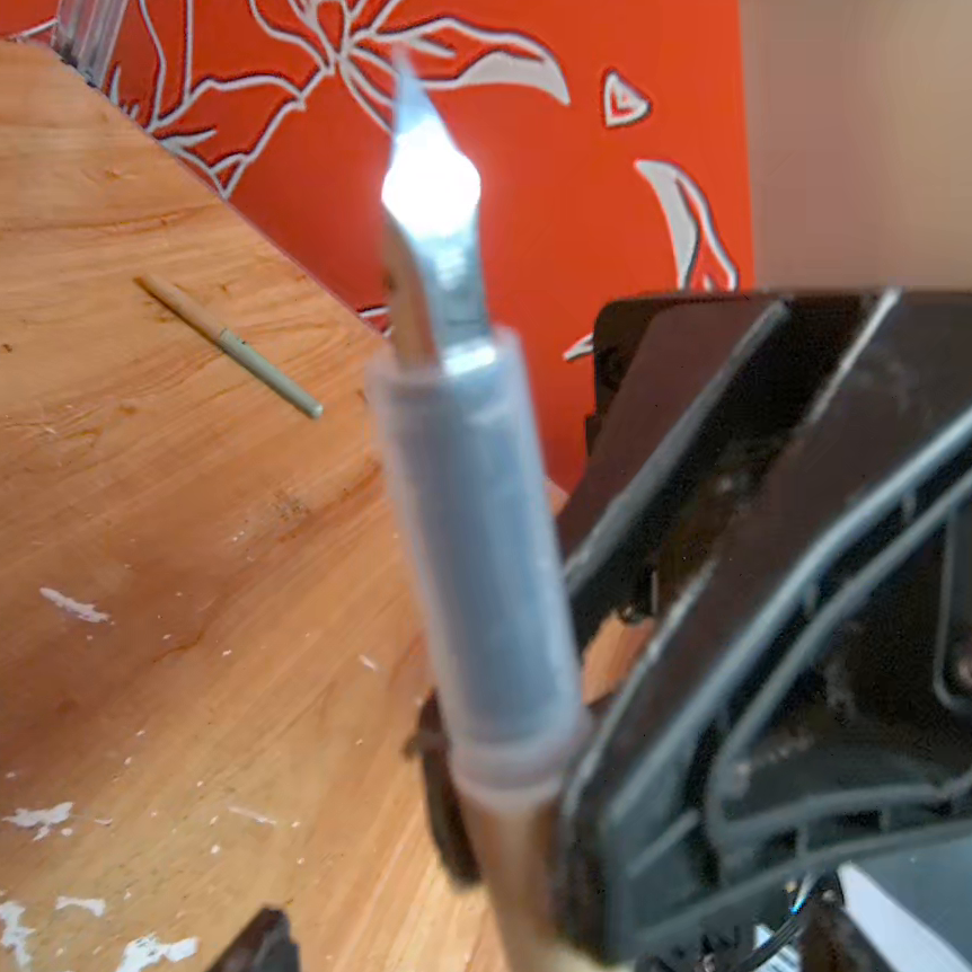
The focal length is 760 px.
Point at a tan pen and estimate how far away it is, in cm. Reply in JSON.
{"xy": [160, 286], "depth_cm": 51.4}
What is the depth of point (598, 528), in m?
0.079
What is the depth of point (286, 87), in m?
0.686
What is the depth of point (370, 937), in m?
0.311
